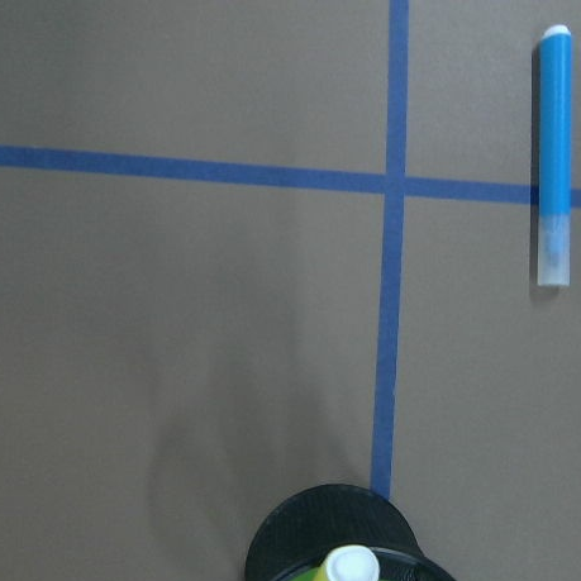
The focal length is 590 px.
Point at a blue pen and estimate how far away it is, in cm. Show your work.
Location: (557, 41)
Edges: (554, 285), (556, 26)
Apparent size = sqrt((556 - 554)^2 + (285 - 26)^2) = 259 px
Actual size ≈ 12.9 cm
Distance = focal length * actual size / apparent size = 590 * 12.9 / 259 = 29.4 cm
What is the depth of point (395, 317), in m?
0.284
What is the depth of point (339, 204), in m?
0.284
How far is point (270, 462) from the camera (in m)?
0.274
